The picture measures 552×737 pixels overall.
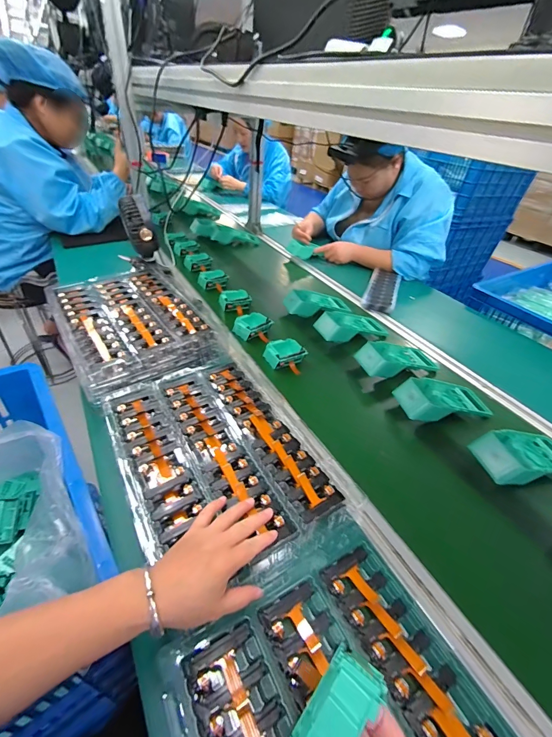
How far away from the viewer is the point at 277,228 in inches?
61.21

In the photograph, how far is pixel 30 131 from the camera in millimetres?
1159

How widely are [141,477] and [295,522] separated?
223mm

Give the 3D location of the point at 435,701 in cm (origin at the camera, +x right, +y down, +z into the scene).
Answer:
(15.3, 32.0, 31.9)

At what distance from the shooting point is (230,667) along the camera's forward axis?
332 millimetres

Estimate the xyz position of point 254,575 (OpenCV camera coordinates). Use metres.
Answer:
(-0.025, 0.244, 0.391)

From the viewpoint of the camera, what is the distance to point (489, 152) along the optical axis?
61.12 inches

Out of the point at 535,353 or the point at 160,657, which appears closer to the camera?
the point at 160,657

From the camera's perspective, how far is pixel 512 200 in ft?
6.855

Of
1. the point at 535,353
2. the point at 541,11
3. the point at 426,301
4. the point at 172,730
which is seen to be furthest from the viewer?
the point at 426,301

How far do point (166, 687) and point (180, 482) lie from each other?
208 mm

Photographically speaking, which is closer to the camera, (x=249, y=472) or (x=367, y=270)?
(x=249, y=472)

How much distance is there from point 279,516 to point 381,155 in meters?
1.223

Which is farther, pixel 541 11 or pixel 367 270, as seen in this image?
pixel 367 270

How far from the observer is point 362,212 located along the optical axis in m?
1.288

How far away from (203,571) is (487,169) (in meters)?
2.237

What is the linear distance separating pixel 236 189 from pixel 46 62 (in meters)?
1.050

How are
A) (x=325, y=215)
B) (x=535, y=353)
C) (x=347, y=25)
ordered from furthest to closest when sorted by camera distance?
(x=325, y=215) → (x=535, y=353) → (x=347, y=25)

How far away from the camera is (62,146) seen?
125.3 cm

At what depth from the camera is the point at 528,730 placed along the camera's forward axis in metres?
0.324

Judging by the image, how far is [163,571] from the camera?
331 millimetres

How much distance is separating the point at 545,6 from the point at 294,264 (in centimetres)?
93.1

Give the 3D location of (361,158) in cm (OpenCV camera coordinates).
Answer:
(30.6, -74.9, 118.4)
